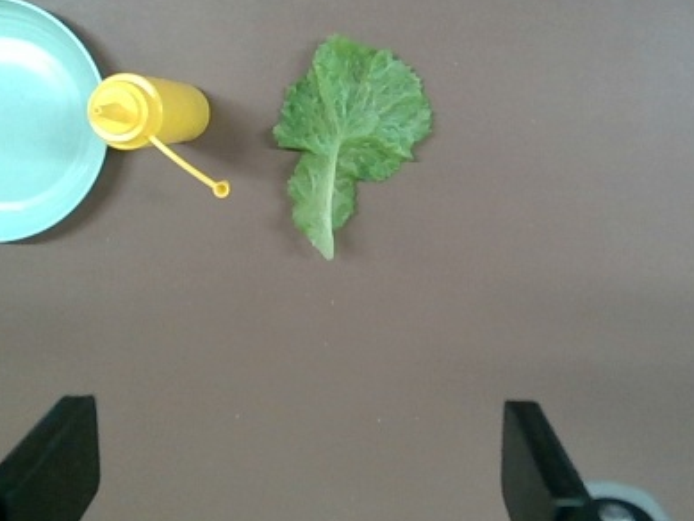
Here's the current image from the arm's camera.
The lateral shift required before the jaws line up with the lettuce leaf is 16 mm to the right.
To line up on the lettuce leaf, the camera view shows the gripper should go up.
